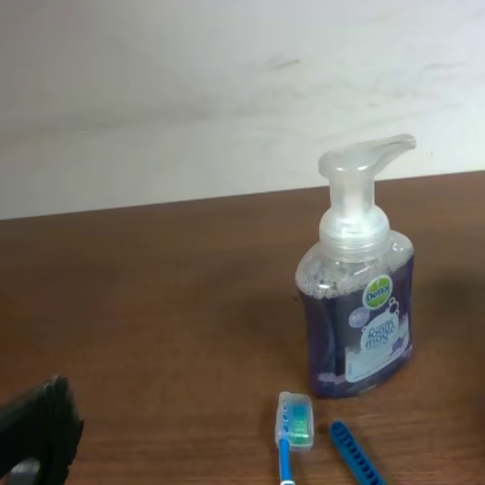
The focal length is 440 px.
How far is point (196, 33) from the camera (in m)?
0.538
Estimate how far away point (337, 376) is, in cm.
29.1
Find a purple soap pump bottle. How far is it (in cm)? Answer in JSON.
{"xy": [354, 268], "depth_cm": 25.6}
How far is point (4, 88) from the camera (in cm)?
58.3
